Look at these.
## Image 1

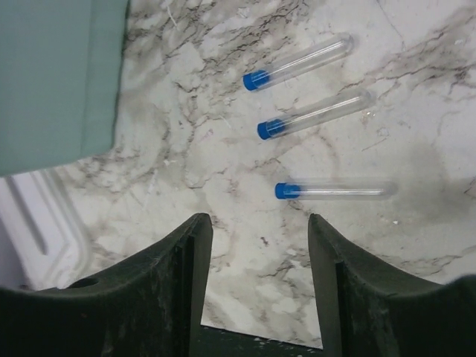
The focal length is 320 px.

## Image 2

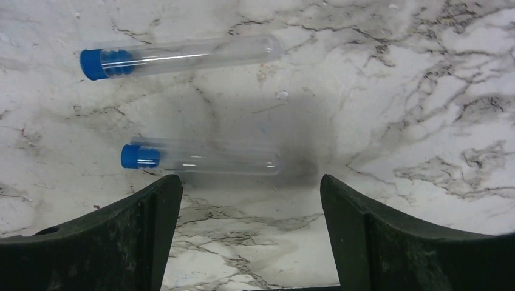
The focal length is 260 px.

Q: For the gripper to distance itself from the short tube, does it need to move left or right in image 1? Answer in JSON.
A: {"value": "left"}
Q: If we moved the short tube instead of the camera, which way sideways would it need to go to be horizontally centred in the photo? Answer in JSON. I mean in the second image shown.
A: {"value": "right"}
